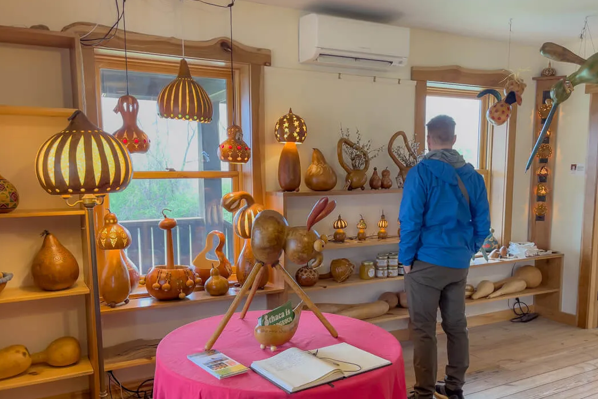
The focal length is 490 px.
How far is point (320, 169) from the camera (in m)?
3.148
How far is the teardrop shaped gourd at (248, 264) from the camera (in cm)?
290.0
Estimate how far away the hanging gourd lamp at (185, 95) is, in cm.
233.4
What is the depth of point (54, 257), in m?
2.432
